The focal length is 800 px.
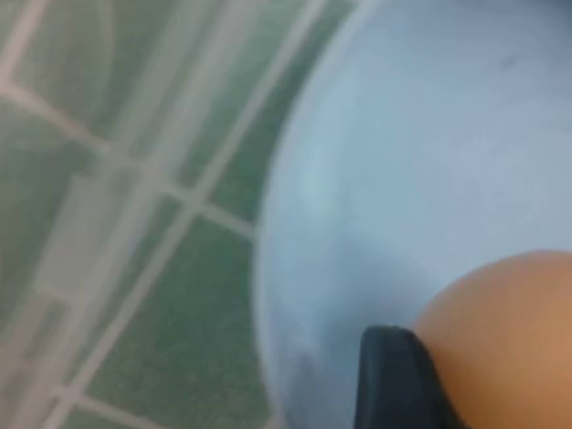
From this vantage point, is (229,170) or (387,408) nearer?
(387,408)

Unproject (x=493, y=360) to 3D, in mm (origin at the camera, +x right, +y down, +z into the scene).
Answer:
(28, 20, 111)

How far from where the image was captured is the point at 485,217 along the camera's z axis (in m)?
0.171

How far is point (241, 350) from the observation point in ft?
0.583

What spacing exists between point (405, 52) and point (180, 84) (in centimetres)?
4.5

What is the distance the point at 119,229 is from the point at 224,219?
2.2cm

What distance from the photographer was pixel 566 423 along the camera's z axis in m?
0.106

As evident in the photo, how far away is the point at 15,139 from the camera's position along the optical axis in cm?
15.9

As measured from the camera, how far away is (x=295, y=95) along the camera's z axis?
164mm

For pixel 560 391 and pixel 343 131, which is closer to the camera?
pixel 560 391

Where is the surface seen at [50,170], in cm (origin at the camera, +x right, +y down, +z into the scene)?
(-4.7, -0.9, 16.1)

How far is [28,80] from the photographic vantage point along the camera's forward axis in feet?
0.515

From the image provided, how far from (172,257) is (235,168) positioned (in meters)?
0.023

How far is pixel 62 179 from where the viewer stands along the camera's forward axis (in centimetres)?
16.2

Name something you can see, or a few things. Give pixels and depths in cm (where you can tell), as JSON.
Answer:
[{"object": "egg", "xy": [564, 379], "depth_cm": 10.8}, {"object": "bowl", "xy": [452, 121]}]

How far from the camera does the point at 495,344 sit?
112mm
